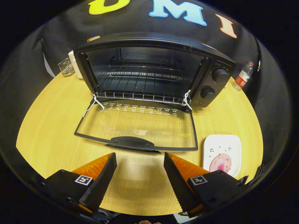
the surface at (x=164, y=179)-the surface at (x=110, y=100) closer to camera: the surface at (x=164, y=179)
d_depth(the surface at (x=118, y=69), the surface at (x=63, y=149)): 0.144 m
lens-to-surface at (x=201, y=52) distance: 0.127 m
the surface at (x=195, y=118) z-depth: 0.263 m
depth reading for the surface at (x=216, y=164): 0.169 m
